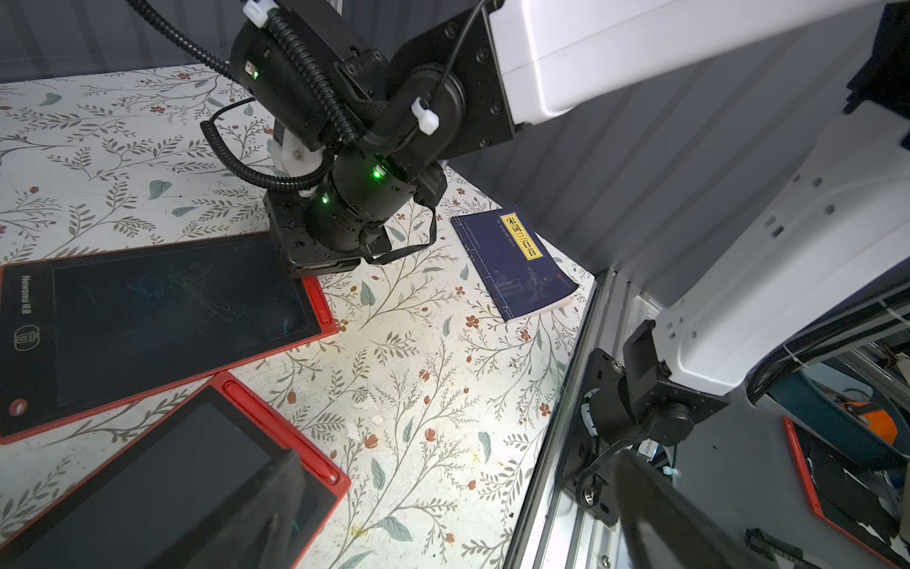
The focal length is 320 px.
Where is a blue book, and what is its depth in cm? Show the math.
Position in the image: (512, 265)
Edge pixels: (491, 211), (546, 311)
Apparent size = √((546 - 491)² + (311 - 211)²) = 114 px
Physical size ≈ 18.5 cm
Depth = focal length × physical size / apparent size = 320 × 18.5 / 114 = 51.9 cm
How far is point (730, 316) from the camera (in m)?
0.223
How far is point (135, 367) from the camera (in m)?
0.254
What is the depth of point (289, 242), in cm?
25.0
